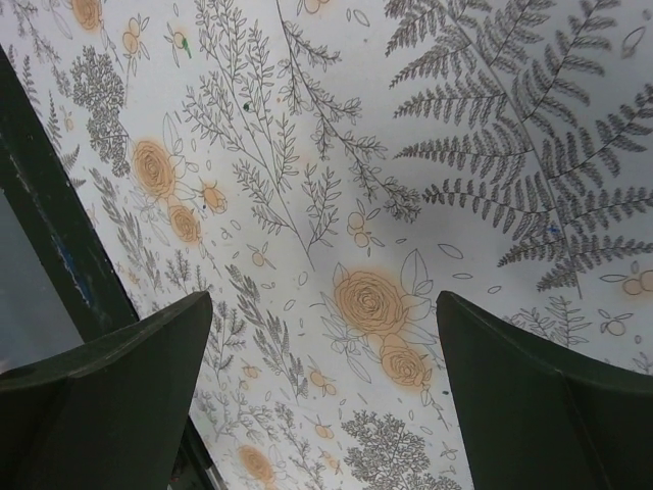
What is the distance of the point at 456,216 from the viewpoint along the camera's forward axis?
180 millimetres

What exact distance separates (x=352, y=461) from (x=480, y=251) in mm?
189

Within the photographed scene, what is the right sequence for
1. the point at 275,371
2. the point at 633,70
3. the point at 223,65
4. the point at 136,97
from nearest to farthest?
the point at 633,70
the point at 223,65
the point at 136,97
the point at 275,371

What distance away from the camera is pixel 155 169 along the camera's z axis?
271 mm

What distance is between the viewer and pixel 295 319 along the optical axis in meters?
0.26

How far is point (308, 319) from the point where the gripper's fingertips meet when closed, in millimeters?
105

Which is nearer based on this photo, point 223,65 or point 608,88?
point 608,88

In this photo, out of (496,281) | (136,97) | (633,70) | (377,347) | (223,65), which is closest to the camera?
(633,70)

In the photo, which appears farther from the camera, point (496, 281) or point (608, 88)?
point (496, 281)

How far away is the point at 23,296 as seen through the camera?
0.48 m

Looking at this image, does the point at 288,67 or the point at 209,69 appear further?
the point at 209,69

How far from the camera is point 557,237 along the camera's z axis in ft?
0.53

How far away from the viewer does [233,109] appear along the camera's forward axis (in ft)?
0.72

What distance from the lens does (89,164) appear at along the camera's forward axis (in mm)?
308

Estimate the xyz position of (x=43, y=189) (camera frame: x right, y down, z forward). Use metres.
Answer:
(-0.257, -0.054, 0.359)

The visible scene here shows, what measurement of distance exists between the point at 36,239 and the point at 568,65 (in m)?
0.47

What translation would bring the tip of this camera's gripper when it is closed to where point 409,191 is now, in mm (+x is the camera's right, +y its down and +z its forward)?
(40, -46, 38)

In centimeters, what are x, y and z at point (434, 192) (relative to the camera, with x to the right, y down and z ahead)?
(4.9, -2.6, 18.1)

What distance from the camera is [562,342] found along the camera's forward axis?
17.7 centimetres

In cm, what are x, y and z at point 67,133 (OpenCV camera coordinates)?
(-20.1, -9.0, 30.7)

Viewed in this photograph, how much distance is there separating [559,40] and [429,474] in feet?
0.79

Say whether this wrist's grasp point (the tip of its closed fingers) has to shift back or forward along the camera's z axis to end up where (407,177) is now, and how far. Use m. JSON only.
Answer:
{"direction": "forward", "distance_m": 0.036}

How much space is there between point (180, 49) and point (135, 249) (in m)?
0.17

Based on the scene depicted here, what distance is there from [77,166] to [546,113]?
12.93 inches

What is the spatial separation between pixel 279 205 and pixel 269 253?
0.03 metres

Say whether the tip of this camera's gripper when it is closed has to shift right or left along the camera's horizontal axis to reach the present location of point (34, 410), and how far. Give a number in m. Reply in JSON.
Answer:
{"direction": "left", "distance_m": 0.043}

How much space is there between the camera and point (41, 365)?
8.0 centimetres
